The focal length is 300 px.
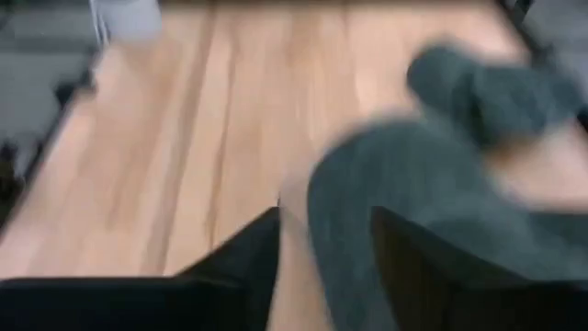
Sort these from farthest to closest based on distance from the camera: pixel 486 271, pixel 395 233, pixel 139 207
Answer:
pixel 139 207 → pixel 395 233 → pixel 486 271

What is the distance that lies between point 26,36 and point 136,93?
282mm

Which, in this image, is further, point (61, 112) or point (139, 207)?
point (61, 112)

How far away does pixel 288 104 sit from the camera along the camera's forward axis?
0.443 meters

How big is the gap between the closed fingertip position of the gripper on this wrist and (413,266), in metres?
0.040

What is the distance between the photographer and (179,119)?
16.73 inches

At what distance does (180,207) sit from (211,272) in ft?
1.031

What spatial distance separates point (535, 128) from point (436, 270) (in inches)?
14.95

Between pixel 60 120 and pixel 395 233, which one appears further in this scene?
pixel 60 120

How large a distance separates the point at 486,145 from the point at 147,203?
1.324 feet

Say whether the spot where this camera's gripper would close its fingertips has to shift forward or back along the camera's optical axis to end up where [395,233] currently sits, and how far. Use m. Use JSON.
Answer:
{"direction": "back", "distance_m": 0.026}

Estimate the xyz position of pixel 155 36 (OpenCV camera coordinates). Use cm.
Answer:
(-25.1, -23.6, 53.0)

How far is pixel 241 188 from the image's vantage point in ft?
1.197

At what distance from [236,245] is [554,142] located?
19.73 inches

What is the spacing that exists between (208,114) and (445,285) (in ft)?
1.364

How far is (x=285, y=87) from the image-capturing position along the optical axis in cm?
46.3

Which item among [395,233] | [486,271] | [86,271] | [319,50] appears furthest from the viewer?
[319,50]

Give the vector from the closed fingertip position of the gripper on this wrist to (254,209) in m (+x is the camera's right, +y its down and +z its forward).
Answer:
(-0.058, 0.030, 0.240)

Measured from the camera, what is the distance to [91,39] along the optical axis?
52.9 cm

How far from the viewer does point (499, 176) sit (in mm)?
373

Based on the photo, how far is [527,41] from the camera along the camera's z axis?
51.0cm

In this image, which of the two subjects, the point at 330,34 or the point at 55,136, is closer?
the point at 55,136

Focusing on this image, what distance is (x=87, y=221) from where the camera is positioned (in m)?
0.339

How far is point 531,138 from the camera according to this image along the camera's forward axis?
0.343 meters

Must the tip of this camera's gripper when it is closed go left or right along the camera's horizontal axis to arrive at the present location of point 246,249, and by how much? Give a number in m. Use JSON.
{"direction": "left", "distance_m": 0.022}

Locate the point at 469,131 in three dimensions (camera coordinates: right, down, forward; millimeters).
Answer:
(218, -44, 367)

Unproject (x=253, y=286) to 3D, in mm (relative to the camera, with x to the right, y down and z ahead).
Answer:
(-9, 27, 66)
